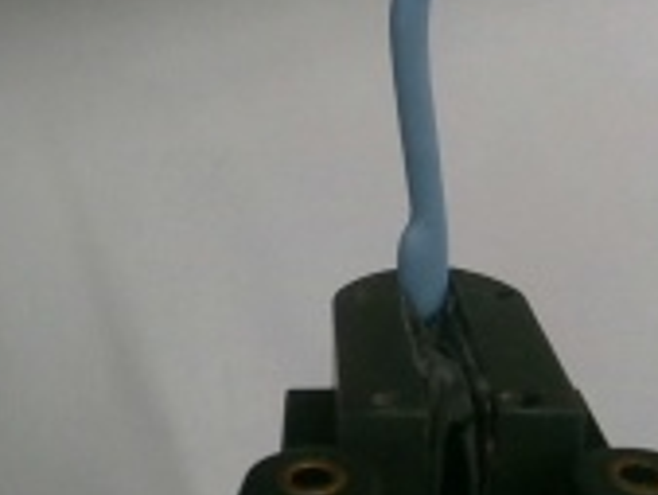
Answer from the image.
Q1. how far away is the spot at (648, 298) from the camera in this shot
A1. About 26.4 centimeters.

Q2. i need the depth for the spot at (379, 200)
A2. Depth: 27.5 centimeters.

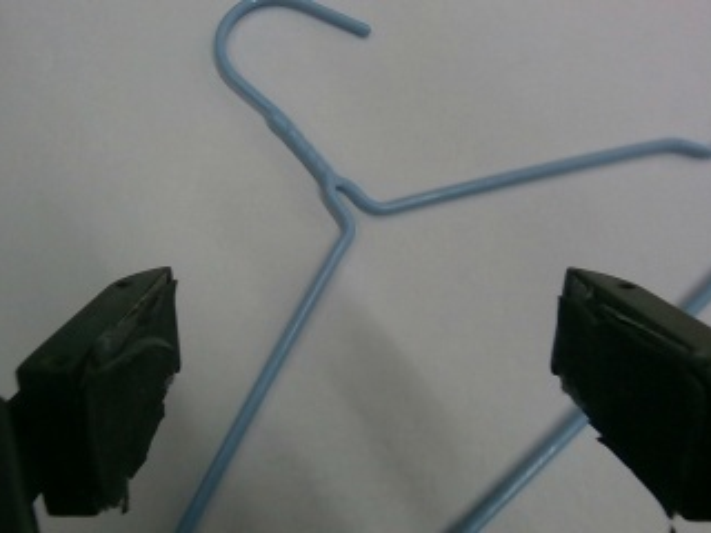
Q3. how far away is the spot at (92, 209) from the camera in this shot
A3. About 16.4 centimeters.

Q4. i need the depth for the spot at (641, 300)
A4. Depth: 7.9 centimeters.

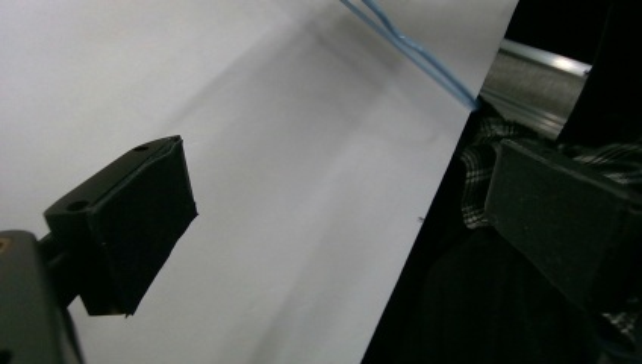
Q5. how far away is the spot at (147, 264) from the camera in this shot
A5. About 7.4 centimeters.

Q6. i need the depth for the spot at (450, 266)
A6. Depth: 18.4 centimeters.

